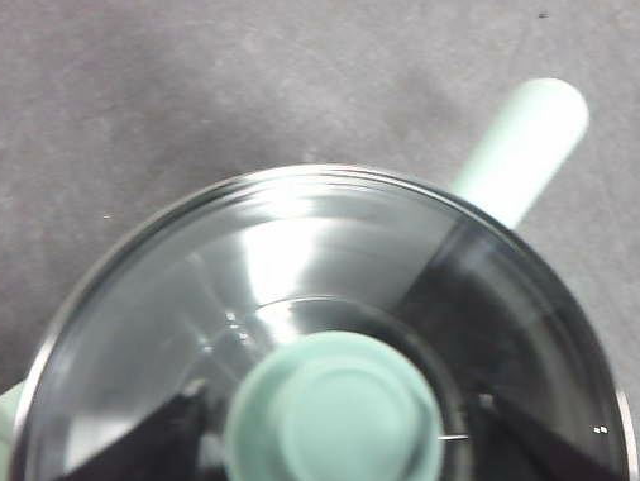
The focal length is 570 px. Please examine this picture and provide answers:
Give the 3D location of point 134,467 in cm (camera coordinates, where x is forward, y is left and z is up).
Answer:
(8.8, 2.8, -3.5)

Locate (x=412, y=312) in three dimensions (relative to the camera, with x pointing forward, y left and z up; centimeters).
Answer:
(18.8, -3.1, -2.4)

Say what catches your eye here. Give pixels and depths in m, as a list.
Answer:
- mint-green knob [333,461]: 0.111 m

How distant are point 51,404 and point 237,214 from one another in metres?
0.071

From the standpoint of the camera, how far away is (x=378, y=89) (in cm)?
36.3

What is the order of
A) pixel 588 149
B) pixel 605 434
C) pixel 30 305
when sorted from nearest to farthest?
pixel 605 434
pixel 30 305
pixel 588 149

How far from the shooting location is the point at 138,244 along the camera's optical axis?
0.162 meters

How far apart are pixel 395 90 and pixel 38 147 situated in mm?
213

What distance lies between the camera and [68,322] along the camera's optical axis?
0.155 m

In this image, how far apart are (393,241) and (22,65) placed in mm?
286

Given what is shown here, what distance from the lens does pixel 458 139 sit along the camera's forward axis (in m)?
0.352

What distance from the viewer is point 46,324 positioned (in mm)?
300

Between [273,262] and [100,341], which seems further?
[273,262]

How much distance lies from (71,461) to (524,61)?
0.346 meters

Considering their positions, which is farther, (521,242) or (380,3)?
(380,3)

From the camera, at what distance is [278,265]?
182 millimetres

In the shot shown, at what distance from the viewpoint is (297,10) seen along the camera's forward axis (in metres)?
0.381

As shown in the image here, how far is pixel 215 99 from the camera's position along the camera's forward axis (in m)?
0.353
